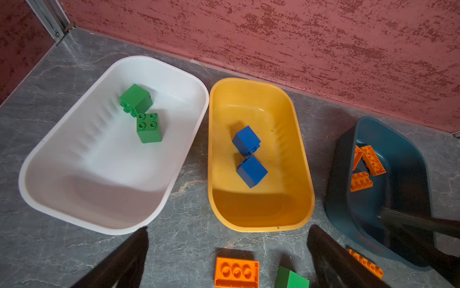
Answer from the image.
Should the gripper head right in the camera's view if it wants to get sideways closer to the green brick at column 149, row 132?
no
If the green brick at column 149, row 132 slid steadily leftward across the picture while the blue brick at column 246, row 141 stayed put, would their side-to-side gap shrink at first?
no
